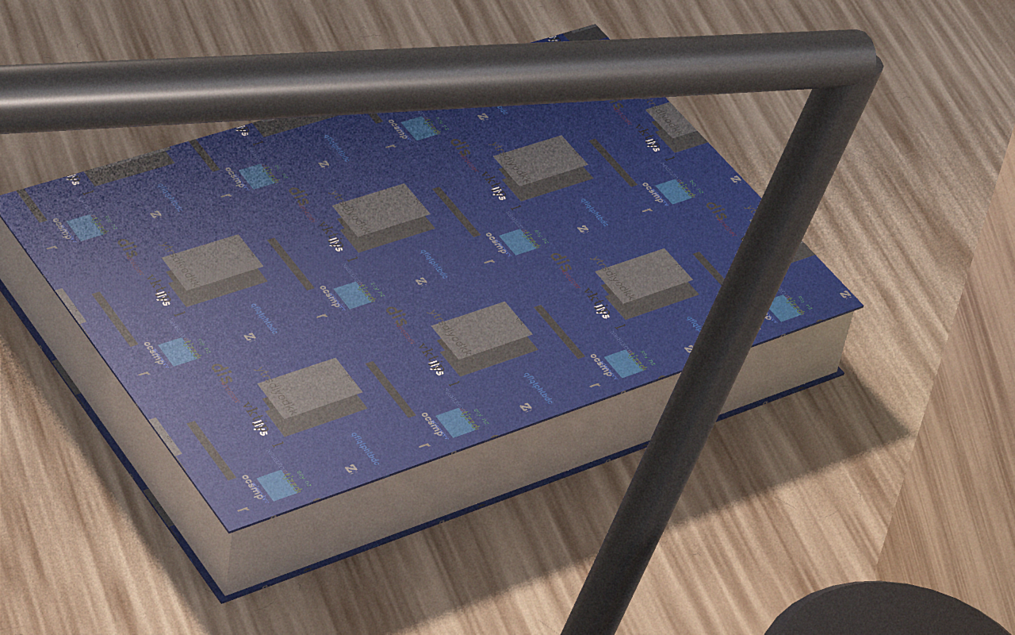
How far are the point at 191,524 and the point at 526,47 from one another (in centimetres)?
32.5

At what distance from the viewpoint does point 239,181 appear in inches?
38.66

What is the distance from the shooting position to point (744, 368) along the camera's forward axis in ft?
3.174

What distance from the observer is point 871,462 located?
3.188ft

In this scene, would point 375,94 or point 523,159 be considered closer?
point 375,94

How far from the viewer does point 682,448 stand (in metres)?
0.719

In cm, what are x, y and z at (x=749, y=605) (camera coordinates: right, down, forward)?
(7.1, 8.4, 92.1)

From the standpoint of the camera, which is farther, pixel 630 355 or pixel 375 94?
pixel 630 355

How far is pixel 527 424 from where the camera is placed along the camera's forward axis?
3.019 ft

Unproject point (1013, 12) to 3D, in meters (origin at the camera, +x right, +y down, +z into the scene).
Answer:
(0.185, -0.111, 1.155)

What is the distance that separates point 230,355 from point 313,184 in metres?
0.083

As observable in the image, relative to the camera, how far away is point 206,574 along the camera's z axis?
90.0 centimetres

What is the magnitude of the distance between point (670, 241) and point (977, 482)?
17.5 centimetres

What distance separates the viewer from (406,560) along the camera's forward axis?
91.6 cm

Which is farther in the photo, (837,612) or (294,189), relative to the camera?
(294,189)

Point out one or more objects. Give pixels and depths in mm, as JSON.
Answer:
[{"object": "book", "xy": [393, 314], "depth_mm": 947}]

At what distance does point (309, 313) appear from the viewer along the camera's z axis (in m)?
0.942

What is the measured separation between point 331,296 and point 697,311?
0.369ft
